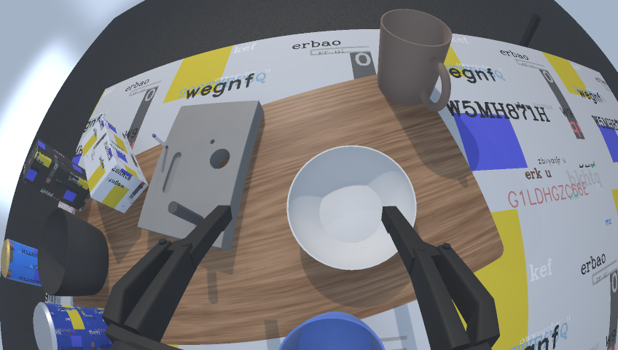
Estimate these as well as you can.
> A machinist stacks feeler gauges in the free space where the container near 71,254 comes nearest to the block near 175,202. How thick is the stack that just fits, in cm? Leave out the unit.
8.8
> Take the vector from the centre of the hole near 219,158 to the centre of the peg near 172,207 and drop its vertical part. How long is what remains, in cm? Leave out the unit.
7.2
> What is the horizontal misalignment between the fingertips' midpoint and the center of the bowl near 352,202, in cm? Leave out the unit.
4.0
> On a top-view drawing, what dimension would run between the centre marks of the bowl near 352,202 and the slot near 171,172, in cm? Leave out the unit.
21.1
